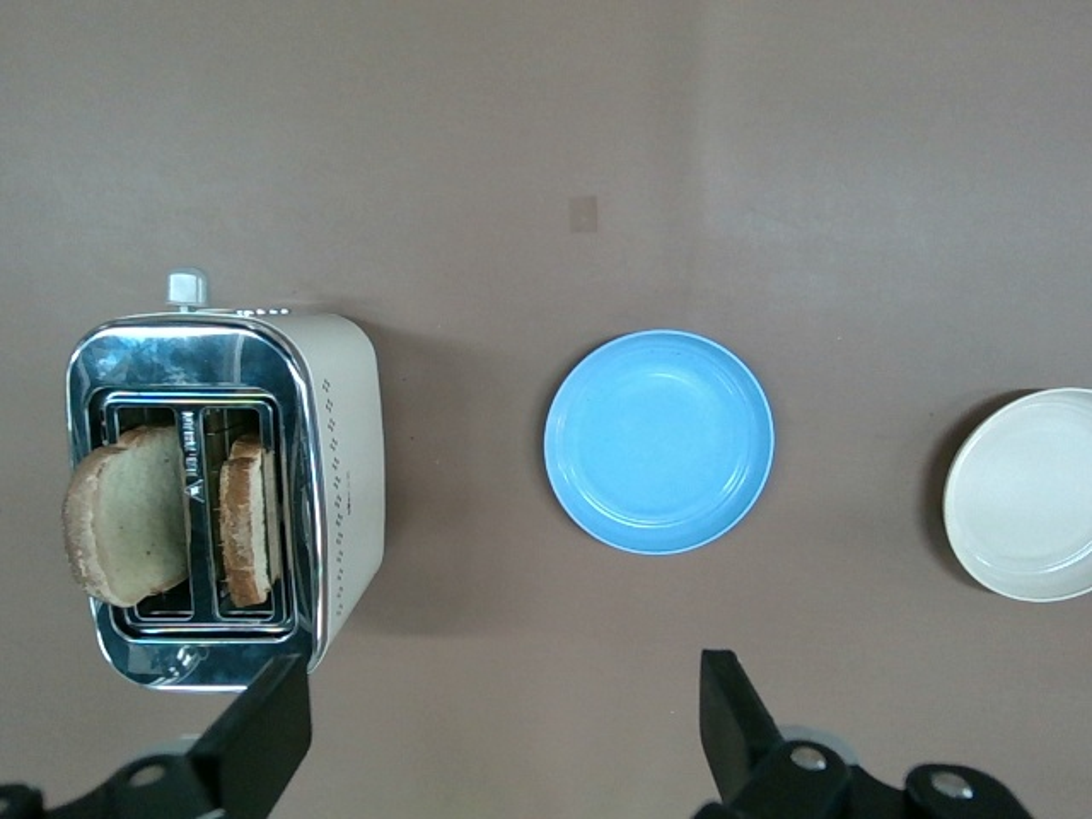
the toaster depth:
16 in
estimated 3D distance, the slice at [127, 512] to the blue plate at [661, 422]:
16 in
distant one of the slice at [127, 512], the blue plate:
The blue plate
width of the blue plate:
8 in
